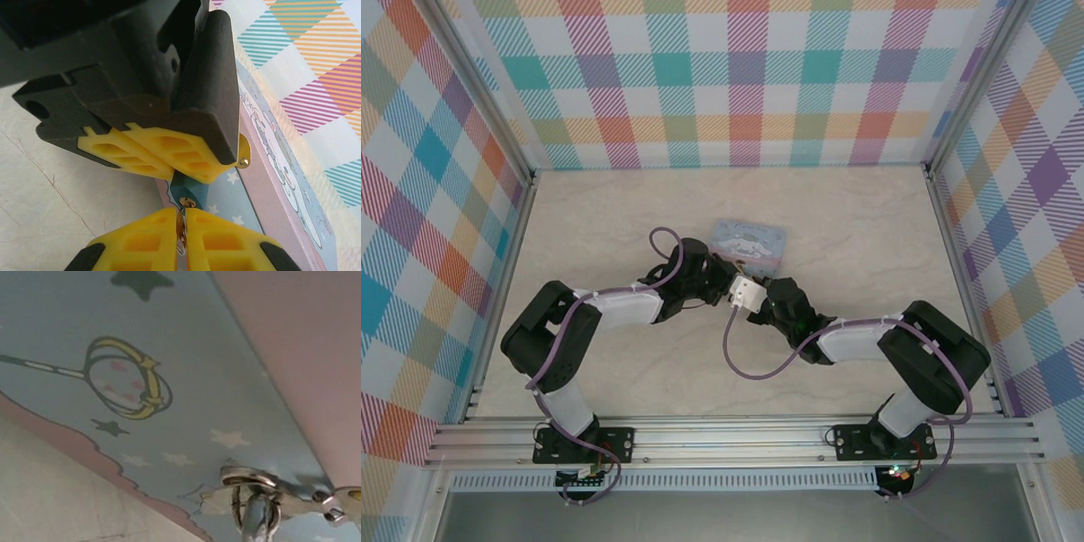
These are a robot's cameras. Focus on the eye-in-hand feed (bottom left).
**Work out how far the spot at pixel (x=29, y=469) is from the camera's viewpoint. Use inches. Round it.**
I'd say 6 in.

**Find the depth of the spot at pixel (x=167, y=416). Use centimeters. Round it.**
The camera is 8 cm from the spot at pixel (x=167, y=416).

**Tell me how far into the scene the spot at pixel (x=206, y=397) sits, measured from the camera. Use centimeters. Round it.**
That's 7 cm.

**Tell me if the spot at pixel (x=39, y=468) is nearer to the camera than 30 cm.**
Yes.

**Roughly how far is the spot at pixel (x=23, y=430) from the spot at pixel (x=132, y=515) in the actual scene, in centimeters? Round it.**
I'd say 6 cm.

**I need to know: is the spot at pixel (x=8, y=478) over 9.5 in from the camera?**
No.

